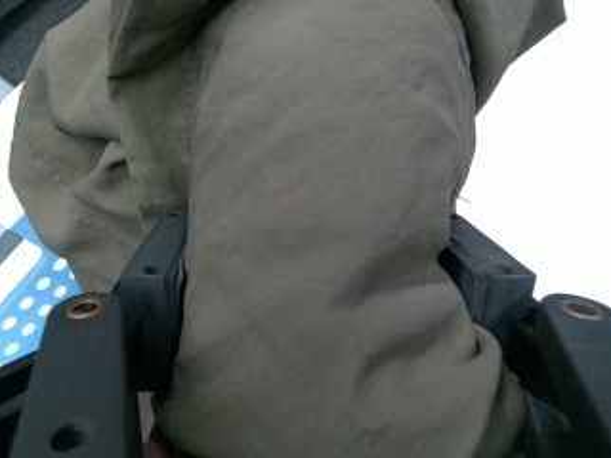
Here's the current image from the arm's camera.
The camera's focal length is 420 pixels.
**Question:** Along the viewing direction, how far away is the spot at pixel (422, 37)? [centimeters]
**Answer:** Maybe 7.8 centimeters.

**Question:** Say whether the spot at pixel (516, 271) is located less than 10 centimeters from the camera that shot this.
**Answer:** Yes.

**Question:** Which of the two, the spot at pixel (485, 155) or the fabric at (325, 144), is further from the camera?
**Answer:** Farther: the spot at pixel (485, 155)

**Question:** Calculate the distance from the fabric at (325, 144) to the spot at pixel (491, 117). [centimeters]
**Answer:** It comes to 27.0 centimeters.

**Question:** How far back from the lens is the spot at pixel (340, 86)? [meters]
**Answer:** I'd say 0.074 meters.

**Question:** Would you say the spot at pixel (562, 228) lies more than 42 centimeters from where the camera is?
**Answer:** No.

